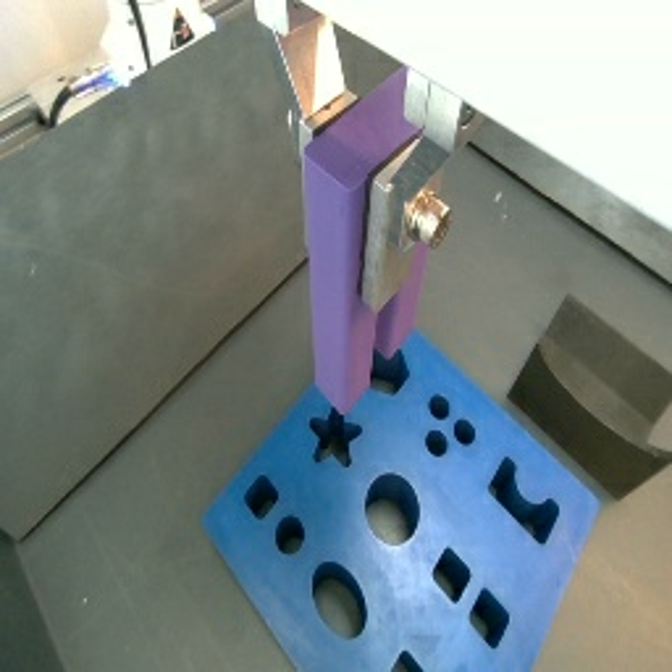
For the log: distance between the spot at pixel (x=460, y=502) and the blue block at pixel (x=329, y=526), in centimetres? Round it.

about 11 centimetres

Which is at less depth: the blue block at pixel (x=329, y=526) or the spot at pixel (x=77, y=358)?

the blue block at pixel (x=329, y=526)

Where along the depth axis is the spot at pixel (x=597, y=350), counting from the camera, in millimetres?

about 421 millimetres

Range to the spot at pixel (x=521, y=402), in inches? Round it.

about 16 inches

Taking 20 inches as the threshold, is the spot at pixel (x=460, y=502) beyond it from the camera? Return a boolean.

false

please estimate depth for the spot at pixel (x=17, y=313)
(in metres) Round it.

about 0.35 metres

